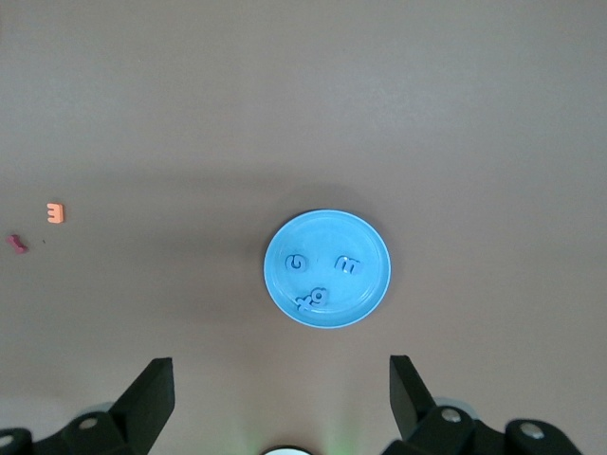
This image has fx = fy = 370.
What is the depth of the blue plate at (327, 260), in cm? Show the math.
Actual span ≈ 19.7 cm
Opposite edges: (264, 269), (390, 269)
Span in the image = 390 − 264 = 126 px
Depth = focal length × actual span ÷ span in the image = 370 × 19.7 ÷ 126 = 57.8 cm
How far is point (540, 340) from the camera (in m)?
0.61
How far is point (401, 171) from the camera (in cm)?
55.4
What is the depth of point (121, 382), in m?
0.68
